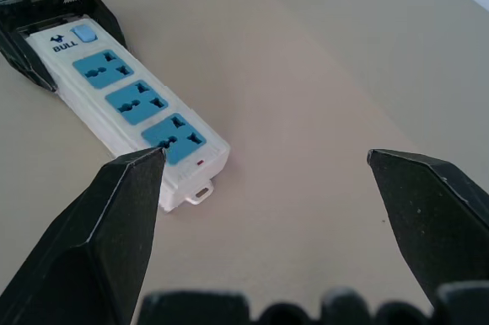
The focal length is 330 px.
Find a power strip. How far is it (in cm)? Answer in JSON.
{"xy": [130, 109], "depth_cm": 23.0}
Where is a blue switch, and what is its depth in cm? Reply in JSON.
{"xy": [83, 31], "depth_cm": 25.8}
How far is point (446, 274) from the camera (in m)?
0.069
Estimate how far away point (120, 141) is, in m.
0.217
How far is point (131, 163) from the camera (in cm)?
7.8
